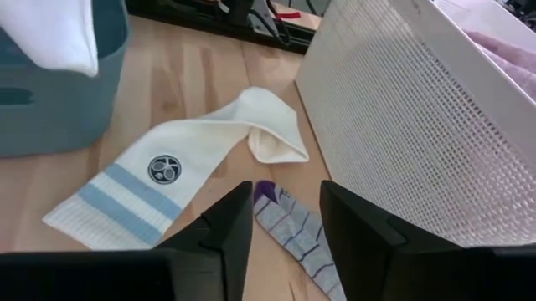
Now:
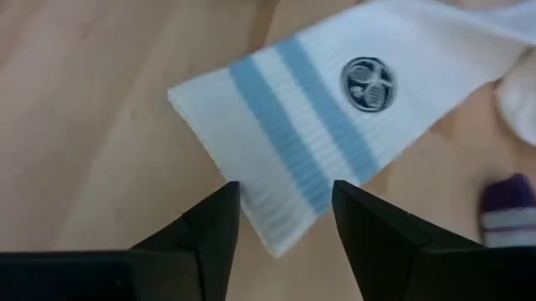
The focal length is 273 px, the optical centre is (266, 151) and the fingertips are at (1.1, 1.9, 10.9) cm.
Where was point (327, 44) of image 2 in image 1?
[134, 158]
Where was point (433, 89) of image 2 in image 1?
[205, 157]
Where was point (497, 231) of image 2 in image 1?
[258, 214]
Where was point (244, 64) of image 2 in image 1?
[86, 188]
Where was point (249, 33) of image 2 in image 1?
[86, 170]
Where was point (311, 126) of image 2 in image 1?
[136, 203]
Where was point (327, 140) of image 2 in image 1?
[147, 207]
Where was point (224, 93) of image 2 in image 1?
[78, 207]
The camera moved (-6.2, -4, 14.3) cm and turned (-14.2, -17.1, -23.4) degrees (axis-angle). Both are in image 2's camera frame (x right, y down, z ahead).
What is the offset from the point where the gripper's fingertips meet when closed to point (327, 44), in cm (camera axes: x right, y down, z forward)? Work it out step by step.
Same point in image 1: (134, 158)
Lens distortion: small
With the camera's turn undone = (134, 158) rotated by (14.2, 17.1, 23.4) degrees = (240, 58)
Parallax in x = 240 - 327 = -87 px
Pixels from centre = 240 - 266 = -26 px
Depth = (focal length * move right - pixels from centre * move ahead) / parallax = (273 * (-6.2) - (-26) * 14.3) / (-87) = (-1692.6 - (-371.8)) / (-87) = -1320.8 / (-87) = 15.2 cm
Right of the camera = (x - centre x) * depth / focal length = (327 - 266) * 15.2 / 273 = 3.4 cm
Down from the camera = (y - centre y) * depth / focal length = (44 - 151) * 15.2 / 273 = -6.0 cm
Offset = (right, down, depth) - fingertips = (3.4, -6.0, 15.2) - (1.1, 1.9, 10.9) = (2.3, -7.9, 4.3) cm
If I closed now, would that point be between the fingertips? no
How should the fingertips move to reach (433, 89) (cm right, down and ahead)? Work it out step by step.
Same point in image 1: (205, 157)
Lens distortion: small
With the camera's turn undone = (205, 157) rotated by (14.2, 17.1, 23.4) degrees = (302, 82)
Parallax in x = 302 - 433 = -131 px
Pixels from centre = 302 - 266 = 36 px
Depth = (focal length * move right - pixels from centre * move ahead) / parallax = (273 * (-6.2) - 36 * 14.3) / (-131) = (-1692.6 - 514.8) / (-131) = -2207.4 / (-131) = 16.9 cm
Right of the camera = (x - centre x) * depth / focal length = (433 - 266) * 16.9 / 273 = 10.3 cm
Down from the camera = (y - centre y) * depth / focal length = (89 - 151) * 16.9 / 273 = -3.8 cm
Offset = (right, down, depth) - fingertips = (10.3, -3.8, 16.9) - (1.1, 1.9, 10.9) = (9.2, -5.7, 6.0) cm
If I closed now, would that point be between the fingertips? no
